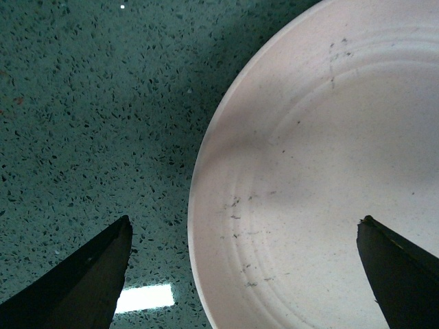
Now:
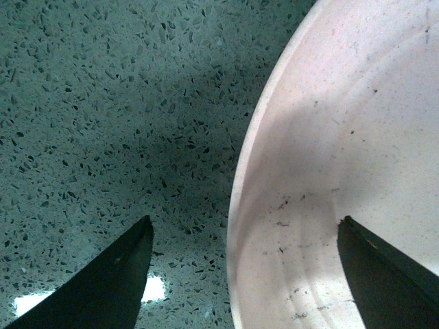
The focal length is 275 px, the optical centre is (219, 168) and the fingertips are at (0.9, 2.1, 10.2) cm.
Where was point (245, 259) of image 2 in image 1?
[206, 240]
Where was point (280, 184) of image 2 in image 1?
[232, 188]
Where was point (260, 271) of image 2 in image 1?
[219, 249]
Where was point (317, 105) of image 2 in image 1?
[256, 133]
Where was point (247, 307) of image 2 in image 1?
[207, 276]
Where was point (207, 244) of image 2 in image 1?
[184, 232]
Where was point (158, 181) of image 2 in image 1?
[149, 188]
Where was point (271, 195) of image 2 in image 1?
[225, 196]
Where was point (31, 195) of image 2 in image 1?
[61, 199]
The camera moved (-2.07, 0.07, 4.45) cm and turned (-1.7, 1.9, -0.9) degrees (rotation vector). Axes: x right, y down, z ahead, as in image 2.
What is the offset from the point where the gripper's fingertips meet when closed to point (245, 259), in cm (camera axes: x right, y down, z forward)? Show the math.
Match in image 1: (206, 240)
Lens distortion: small
Corrected for the turn = (206, 240) rotated by (1.7, -1.9, 0.9) degrees = (196, 231)
Disparity in x = 196 − 245 = -49 px
Pixels from centre = 196 − 219 = -23 px
Depth = (focal length × move right − pixels from centre × move ahead) ÷ disparity = (275 × (-2.07) − (-23) × 4.45) ÷ (-49) = (-569.25 − (-102.35)) ÷ (-49) = -466.9 ÷ (-49) = 9.5 cm
Right of the camera = (x − centre x) × depth ÷ focal length = (245 − 219) × 9.5 ÷ 275 = 0.9 cm
Down from the camera = (y − centre y) × depth ÷ focal length = (259 − 168) × 9.5 ÷ 275 = 3.1 cm
Offset = (right, down, depth) − fingertips = (0.9, 3.1, 9.5) − (0.9, 2.1, 10.2) = (0.0, 1.0, -0.7) cm
Is that point where the fingertips would close? yes
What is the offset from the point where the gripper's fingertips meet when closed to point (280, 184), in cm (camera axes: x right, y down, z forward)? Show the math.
Match in image 1: (232, 188)
Lens distortion: small
Corrected for the turn = (232, 188) rotated by (1.7, -1.9, 0.9) degrees = (223, 180)
Disparity in x = 223 − 280 = -57 px
Pixels from centre = 223 − 219 = 4 px
Depth = (focal length × move right − pixels from centre × move ahead) ÷ disparity = (275 × (-2.07) − 4 × 4.45) ÷ (-57) = (-569.25 − 17.8) ÷ (-57) = -587.05 ÷ (-57) = 10.3 cm
Right of the camera = (x − centre x) × depth ÷ focal length = (280 − 219) × 10.3 ÷ 275 = 2.3 cm
Down from the camera = (y − centre y) × depth ÷ focal length = (184 − 168) × 10.3 ÷ 275 = 0.6 cm
Offset = (right, down, depth) − fingertips = (2.3, 0.6, 10.3) − (0.9, 2.1, 10.2) = (1.4, -1.5, 0.1) cm
Is that point where the fingertips would close? maybe
